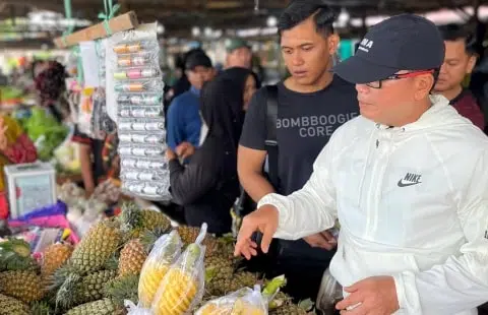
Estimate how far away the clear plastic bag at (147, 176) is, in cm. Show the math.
Endpoints: (120, 174), (168, 176)
Actual size ~ 22.8 cm
Size in pixels = sqrt((168 - 120)**2 + (176 - 174)**2) = 48 px
Focal length ~ 520 px
Depth = focal length * actual size / size in pixels = 520 * 22.8 / 48 = 247.0 cm
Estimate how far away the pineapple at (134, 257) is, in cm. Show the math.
Endpoints: (138, 238), (121, 277)
Actual size ~ 13.0 cm
Size in pixels = sqrt((138 - 121)**2 + (277 - 238)**2) = 43 px
Depth = focal length * actual size / size in pixels = 520 * 13.0 / 43 = 157.2 cm
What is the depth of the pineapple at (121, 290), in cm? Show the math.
Endpoints: (104, 290), (137, 290)
Actual size ~ 9.7 cm
Size in pixels = 137 - 104 = 33 px
Depth = focal length * actual size / size in pixels = 520 * 9.7 / 33 = 152.8 cm
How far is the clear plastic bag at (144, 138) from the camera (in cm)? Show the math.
Endpoints: (118, 137), (164, 139)
Actual size ~ 21.4 cm
Size in pixels = sqrt((164 - 118)**2 + (139 - 137)**2) = 46 px
Depth = focal length * actual size / size in pixels = 520 * 21.4 / 46 = 241.9 cm
